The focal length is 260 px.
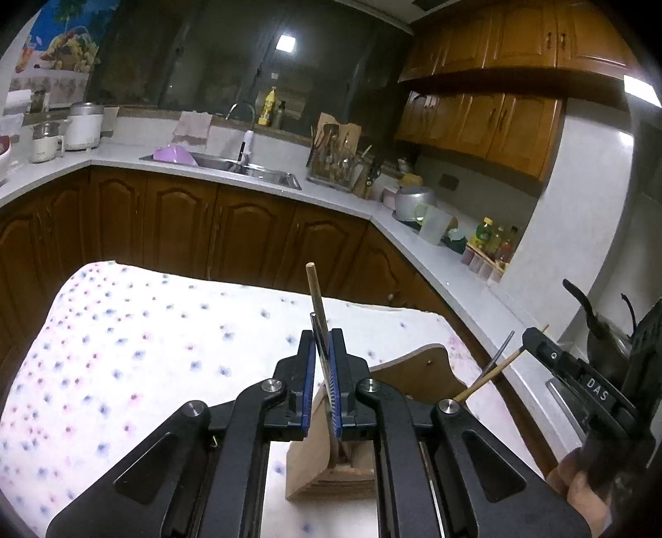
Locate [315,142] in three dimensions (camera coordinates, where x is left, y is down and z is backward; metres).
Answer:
(0.018, -0.733, -1.318)

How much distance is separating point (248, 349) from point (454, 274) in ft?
2.49

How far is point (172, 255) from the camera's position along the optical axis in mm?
1093

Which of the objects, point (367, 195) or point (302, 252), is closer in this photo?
point (302, 252)

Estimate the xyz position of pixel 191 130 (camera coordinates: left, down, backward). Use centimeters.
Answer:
(76.8, -85.7, -123.3)

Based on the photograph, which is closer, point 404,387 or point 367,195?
point 404,387

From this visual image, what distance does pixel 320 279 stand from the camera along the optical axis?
1.32 meters

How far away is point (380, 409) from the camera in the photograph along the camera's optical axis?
2.62 inches

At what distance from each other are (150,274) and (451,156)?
1726 mm

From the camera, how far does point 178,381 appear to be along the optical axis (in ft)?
0.82

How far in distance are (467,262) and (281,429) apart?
1.12 meters

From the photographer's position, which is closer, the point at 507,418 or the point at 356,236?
the point at 507,418

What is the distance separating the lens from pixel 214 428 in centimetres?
6.1

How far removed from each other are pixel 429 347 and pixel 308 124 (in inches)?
67.19

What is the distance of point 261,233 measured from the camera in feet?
3.72

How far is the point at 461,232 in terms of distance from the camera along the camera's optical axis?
1153mm

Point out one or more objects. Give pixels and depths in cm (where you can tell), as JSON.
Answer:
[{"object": "white countertop", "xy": [407, 238]}, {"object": "dark metal utensil handle", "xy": [319, 331]}, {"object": "sink", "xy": [232, 165], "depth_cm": 128.0}, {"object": "flowered tablecloth", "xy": [123, 352], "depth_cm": 24.4}, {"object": "wooden chopstick", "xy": [315, 289]}, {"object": "utensil rack", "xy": [335, 162], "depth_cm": 137.3}]

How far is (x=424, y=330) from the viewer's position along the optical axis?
508mm
